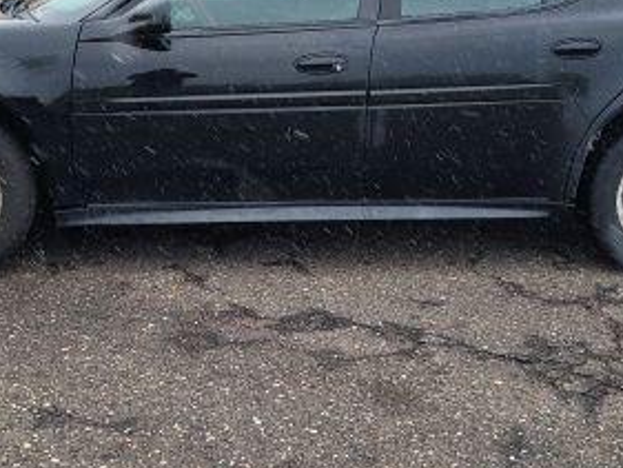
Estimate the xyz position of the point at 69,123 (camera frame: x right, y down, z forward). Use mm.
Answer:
(-940, -431, 4359)

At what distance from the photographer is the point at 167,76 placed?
4.39 meters

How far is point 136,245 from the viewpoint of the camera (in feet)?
16.2

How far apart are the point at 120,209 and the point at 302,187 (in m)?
0.74

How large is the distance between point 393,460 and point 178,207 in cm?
165

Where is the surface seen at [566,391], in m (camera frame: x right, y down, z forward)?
(0.83, 0.51, 3.77)

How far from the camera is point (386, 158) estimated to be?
461 cm

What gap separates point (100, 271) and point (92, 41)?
933 mm

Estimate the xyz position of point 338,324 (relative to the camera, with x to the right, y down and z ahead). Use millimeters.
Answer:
(97, 330, 4198)

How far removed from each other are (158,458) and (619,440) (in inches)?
54.2

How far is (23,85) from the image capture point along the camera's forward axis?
4.31 metres

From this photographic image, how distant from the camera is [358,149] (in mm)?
4577

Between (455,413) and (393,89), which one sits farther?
(393,89)

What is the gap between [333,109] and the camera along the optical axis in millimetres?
4522

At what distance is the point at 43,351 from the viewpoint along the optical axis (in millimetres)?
3834

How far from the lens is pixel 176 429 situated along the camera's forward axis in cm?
336

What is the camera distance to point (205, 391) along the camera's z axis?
11.8 ft

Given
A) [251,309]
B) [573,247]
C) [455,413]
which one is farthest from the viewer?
[573,247]

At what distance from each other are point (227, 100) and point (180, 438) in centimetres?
158

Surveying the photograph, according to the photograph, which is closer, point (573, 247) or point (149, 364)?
point (149, 364)

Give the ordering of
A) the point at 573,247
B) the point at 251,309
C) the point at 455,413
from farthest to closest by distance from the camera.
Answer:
the point at 573,247 > the point at 251,309 > the point at 455,413

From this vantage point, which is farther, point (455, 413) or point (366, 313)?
point (366, 313)

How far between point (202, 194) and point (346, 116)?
0.66m
